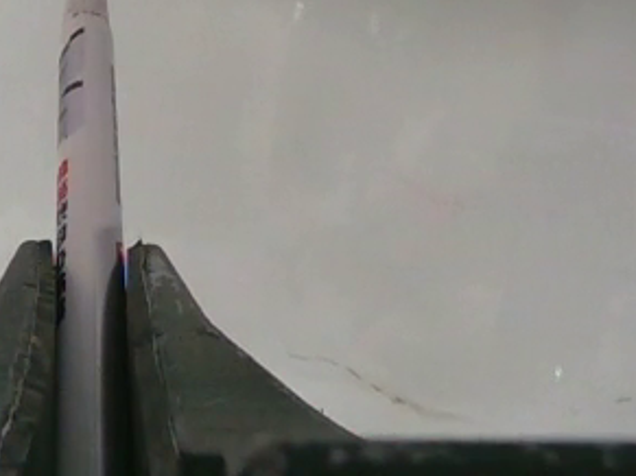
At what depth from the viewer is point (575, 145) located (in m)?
0.250

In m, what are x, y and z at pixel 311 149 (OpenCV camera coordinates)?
(-0.003, -0.024, 0.255)

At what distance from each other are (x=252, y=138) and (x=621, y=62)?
89 millimetres

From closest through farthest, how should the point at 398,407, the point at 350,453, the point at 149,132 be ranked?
1. the point at 350,453
2. the point at 149,132
3. the point at 398,407

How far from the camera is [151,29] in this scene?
0.755 ft

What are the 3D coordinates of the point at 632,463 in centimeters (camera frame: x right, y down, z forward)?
(1.1, 0.8, 3.8)

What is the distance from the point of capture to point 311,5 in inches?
8.81

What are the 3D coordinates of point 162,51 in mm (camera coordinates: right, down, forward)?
(-39, -48, 235)

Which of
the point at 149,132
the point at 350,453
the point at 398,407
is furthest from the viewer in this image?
the point at 398,407

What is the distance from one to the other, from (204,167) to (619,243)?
111 mm

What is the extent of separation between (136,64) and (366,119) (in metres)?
0.060

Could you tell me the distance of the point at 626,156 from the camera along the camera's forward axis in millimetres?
251

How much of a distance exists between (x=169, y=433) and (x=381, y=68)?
6.74 inches

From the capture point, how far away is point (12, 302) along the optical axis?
0.110 m

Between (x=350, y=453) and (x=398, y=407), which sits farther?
(x=398, y=407)

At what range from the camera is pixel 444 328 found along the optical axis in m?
0.302

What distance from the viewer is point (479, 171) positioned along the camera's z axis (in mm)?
258

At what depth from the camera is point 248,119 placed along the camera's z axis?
0.249 m

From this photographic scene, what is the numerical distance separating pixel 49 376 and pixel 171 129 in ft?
0.515

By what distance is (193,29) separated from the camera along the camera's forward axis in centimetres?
23.0

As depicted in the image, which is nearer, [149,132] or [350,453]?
[350,453]

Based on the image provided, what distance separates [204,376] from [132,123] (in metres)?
0.171
